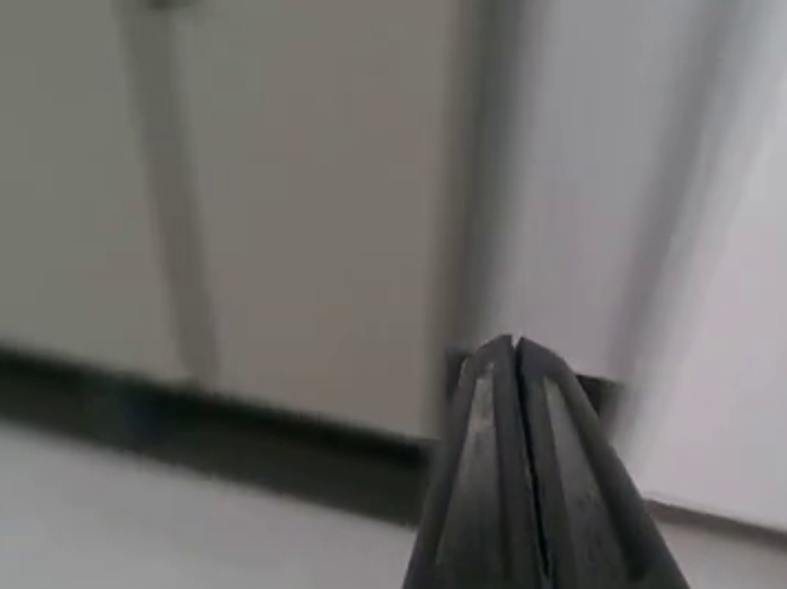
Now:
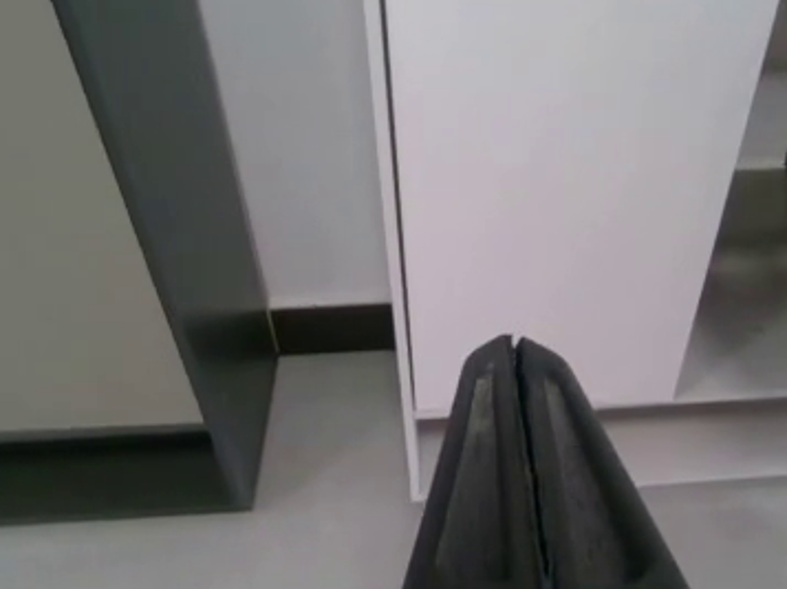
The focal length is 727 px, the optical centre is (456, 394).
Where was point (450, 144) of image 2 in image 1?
[758, 255]
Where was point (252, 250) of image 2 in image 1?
[494, 296]
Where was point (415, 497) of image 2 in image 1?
hidden
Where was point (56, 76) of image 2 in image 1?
[436, 120]
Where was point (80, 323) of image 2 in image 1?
[363, 326]
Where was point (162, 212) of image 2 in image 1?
[465, 250]
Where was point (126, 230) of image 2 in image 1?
[437, 258]
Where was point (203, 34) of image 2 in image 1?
[522, 102]
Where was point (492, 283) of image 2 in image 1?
[748, 389]
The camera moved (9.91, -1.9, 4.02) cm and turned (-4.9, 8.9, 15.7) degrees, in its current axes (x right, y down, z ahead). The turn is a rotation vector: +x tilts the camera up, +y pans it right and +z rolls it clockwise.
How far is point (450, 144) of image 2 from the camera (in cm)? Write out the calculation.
Same point in image 1: (758, 255)
Lens distortion: small
With the camera's turn undone = (758, 255) rotated by (4.9, -8.9, -15.7) degrees = (584, 138)
Parallax in x = 584 - 450 = 134 px
Pixels from centre = 584 - 456 = 128 px
Depth = (focal length · move right - pixels from centre · move ahead) / parallax = (727 · 9.91 - 128 · 4.02) / 134 = (7204.57 - 514.56) / 134 = 6690.01 / 134 = 49.9 cm
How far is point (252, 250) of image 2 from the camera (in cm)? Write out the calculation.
Same point in image 1: (494, 296)
Lens distortion: small
With the camera's turn undone = (494, 296) rotated by (4.9, -8.9, -15.7) degrees = (345, 240)
Parallax in x = 345 - 252 = 93 px
Pixels from centre = 345 - 456 = -111 px
Depth = (focal length · move right - pixels from centre · move ahead) / parallax = (727 · 9.91 - (-111) · 4.02) / 93 = (7204.57 - (-446.22)) / 93 = 7650.79 / 93 = 82.3 cm
